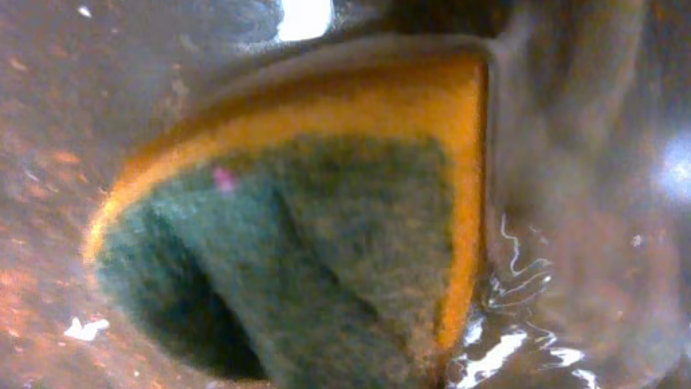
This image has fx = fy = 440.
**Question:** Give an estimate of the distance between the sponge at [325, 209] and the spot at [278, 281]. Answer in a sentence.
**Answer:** In the real scene, the sponge at [325, 209] and the spot at [278, 281] are separated by 0.013 metres, point to point.

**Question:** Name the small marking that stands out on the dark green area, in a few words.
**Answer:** A small pink spot

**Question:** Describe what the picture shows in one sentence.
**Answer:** A blurry close-up shows a dark green, rough-looking object with an orange border, surrounded by a shiny brownish surface.

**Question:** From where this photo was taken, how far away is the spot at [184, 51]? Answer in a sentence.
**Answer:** The spot at [184, 51] is at a depth of 0.063 metres.

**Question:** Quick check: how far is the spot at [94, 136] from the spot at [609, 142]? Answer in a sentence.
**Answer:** distance from the spot at [94, 136] to the spot at [609, 142] is roughly 0.082 metres

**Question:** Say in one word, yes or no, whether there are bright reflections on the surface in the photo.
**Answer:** Yes

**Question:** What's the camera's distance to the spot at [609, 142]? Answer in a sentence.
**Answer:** The spot at [609, 142] lies at roughly 0.067 metres from the camera.

